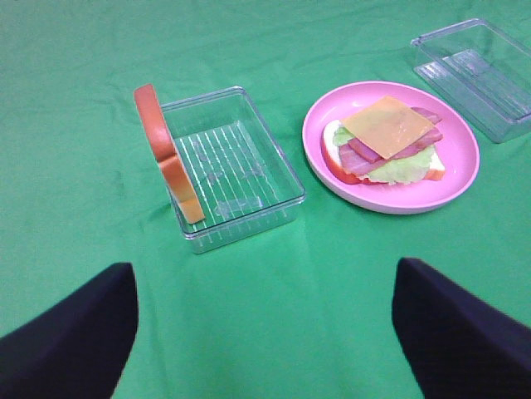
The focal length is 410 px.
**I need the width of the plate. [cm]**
20.8

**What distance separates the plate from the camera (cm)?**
51.1

